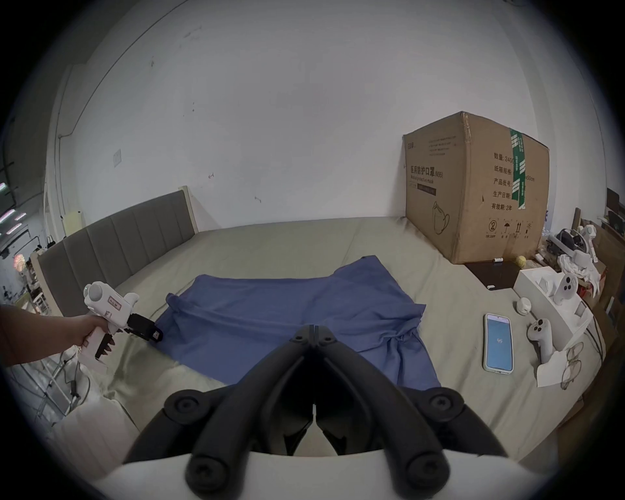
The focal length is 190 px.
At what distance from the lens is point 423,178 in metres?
0.72

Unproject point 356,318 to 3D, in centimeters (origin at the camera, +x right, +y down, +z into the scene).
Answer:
(9.2, 14.2, 36.2)

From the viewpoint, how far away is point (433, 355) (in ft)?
0.83

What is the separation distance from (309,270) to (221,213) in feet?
3.18

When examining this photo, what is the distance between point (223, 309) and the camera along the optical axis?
43.0 cm

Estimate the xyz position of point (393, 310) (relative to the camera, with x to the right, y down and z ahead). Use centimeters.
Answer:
(17.0, 12.5, 35.3)

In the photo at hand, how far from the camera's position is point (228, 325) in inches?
14.61

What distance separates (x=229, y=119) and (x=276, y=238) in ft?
2.86

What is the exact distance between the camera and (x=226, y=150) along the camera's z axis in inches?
40.35

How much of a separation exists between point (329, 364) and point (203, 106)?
1.55 m

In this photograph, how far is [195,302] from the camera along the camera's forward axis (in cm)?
46.0

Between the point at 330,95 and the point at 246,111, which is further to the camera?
the point at 246,111

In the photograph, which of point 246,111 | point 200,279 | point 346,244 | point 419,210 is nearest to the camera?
point 200,279

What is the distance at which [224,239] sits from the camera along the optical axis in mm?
998

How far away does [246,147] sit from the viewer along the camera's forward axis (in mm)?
1010

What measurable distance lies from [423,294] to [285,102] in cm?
117.2

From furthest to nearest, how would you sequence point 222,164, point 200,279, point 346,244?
point 222,164
point 346,244
point 200,279

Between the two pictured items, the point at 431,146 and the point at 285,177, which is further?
the point at 285,177

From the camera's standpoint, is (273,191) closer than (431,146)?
No

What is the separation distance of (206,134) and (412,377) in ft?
5.06

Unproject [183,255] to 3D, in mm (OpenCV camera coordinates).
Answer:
(-693, 27, 845)

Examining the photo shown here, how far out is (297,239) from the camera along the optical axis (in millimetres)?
839

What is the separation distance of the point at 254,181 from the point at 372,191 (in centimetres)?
74.0
